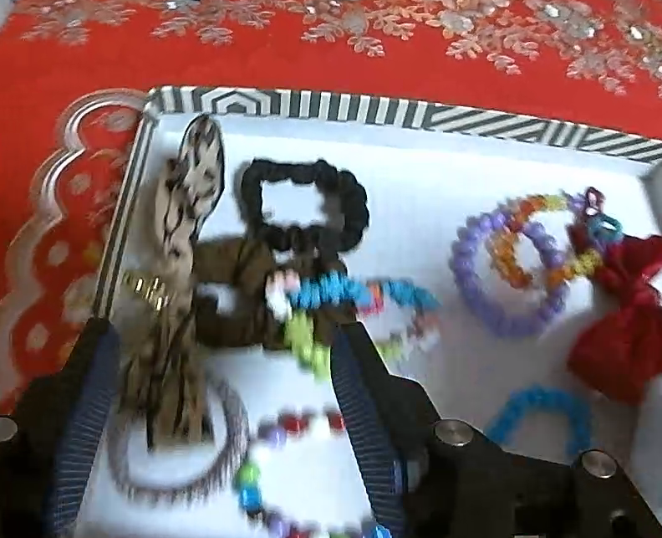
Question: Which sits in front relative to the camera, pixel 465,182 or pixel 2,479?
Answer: Pixel 2,479

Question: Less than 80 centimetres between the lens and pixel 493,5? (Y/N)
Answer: Y

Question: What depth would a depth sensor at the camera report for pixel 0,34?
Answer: Around 30.0 centimetres

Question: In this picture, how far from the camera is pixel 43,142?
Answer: Around 26.1 centimetres

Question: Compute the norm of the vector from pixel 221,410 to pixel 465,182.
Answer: Around 17.5 centimetres

